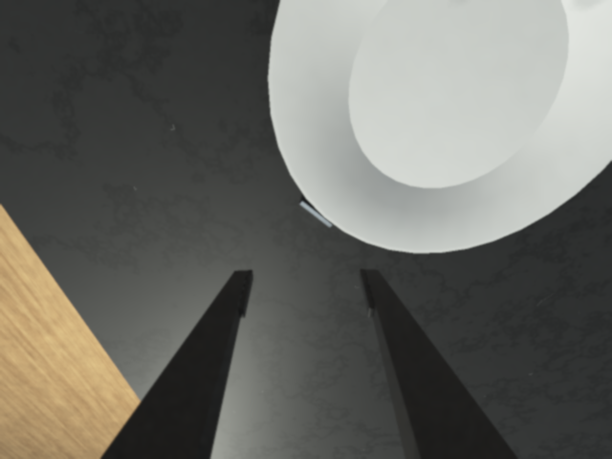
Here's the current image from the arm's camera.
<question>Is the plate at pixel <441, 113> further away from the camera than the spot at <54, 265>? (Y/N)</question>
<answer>N</answer>
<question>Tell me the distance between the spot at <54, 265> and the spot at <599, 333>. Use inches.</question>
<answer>Looks like 21.2 in.</answer>
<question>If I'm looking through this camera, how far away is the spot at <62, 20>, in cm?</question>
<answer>The camera is 17.8 cm from the spot at <62, 20>.</answer>
